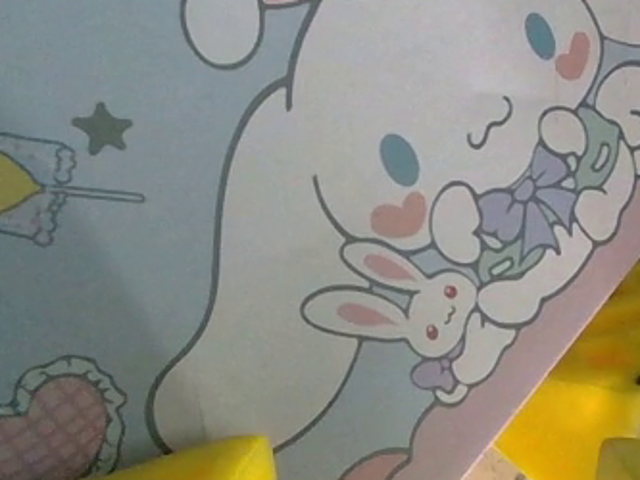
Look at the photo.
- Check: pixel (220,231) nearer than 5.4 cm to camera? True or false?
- false
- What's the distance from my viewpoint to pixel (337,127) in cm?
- 10.1 cm
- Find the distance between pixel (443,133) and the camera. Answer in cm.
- 11.0 cm
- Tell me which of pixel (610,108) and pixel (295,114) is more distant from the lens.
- pixel (610,108)
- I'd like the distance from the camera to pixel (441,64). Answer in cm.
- 10.9 cm
